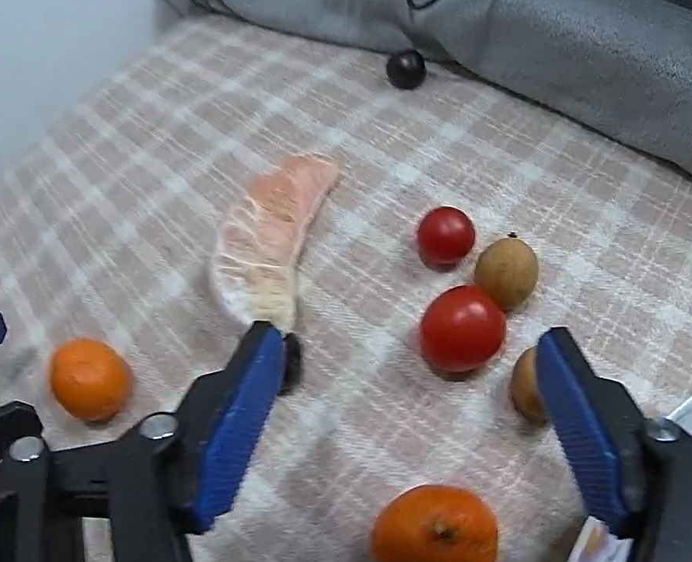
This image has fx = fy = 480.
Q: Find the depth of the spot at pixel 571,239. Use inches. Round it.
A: around 8 in
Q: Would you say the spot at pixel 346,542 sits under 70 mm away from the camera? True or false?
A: false
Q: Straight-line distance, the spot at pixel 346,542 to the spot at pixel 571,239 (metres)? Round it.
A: around 0.16 m
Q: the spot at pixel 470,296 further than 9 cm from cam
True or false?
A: true
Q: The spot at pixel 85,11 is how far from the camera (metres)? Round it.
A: around 0.30 m
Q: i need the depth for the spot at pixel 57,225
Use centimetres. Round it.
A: around 26 cm
